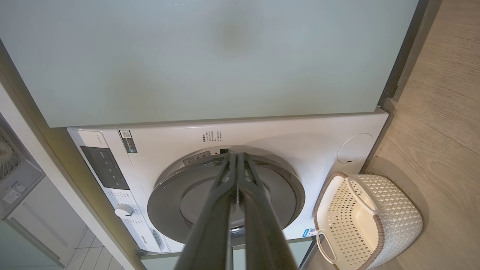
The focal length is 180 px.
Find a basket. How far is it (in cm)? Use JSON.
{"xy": [393, 221], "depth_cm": 39.1}
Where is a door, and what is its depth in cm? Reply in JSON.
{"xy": [169, 202], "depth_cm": 50.3}
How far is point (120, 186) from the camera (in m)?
0.516
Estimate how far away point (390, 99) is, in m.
0.489
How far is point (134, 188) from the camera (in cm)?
51.9
